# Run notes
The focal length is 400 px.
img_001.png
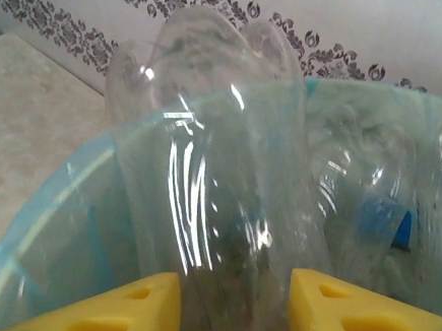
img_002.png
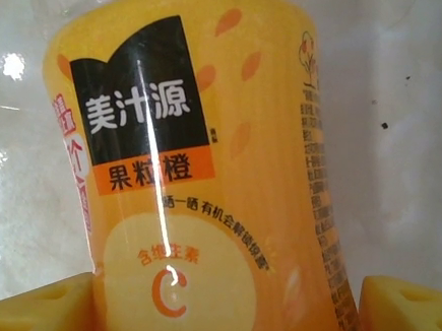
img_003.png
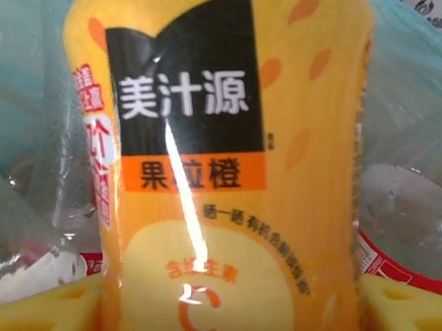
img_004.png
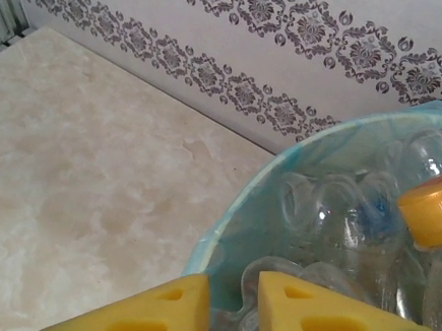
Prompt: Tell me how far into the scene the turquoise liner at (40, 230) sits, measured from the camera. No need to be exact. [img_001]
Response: Roughly 12 cm.

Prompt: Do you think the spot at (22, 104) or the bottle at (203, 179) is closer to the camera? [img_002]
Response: The bottle at (203, 179), it seems.

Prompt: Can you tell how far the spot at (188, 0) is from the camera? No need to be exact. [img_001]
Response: Somewhere near 38 cm.

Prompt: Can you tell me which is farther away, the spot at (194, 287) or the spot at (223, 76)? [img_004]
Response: The spot at (223, 76) sits farther back.

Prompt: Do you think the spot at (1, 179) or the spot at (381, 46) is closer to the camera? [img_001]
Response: The nearer one is the spot at (381, 46).

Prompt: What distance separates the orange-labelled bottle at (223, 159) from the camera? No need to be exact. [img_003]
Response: I'd estimate 6 cm.

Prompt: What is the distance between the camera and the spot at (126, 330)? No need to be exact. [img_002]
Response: It's roughly 7 cm from the lens.

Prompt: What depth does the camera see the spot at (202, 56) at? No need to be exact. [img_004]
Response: Around 52 cm.

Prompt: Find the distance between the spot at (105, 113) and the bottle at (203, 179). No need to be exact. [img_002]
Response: Roughly 2 cm.

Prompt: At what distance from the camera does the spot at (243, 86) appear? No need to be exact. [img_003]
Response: The camera is 6 cm from the spot at (243, 86).

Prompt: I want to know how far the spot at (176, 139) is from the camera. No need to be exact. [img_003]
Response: That's 6 cm.

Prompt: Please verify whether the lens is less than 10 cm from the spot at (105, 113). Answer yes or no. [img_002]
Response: yes

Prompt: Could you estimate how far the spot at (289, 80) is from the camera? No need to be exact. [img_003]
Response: The spot at (289, 80) sits about 6 cm away.

